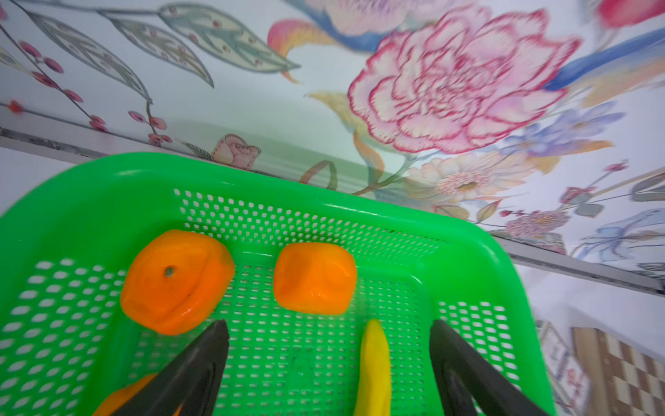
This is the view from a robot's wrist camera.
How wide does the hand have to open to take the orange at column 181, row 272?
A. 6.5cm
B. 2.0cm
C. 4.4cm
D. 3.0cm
A.
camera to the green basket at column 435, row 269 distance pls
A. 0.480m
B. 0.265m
B.
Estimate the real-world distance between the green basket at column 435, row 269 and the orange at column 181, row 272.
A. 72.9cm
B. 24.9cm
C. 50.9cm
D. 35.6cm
B.
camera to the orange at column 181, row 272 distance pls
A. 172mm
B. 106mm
A.
